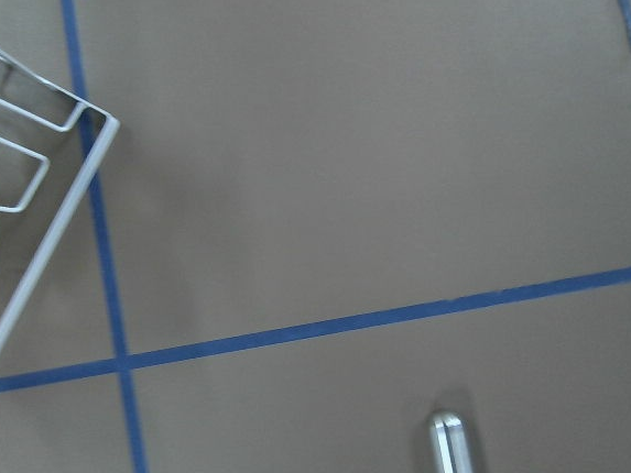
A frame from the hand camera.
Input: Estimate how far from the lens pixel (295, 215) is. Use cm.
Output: I'd say 36.3 cm.
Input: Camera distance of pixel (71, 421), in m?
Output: Depth: 0.356 m.
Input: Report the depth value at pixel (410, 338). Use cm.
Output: That's 35.4 cm.
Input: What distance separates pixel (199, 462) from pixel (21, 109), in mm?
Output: Close to 286 mm.
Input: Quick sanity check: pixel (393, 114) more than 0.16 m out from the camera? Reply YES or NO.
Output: YES
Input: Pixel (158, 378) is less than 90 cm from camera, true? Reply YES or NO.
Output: YES
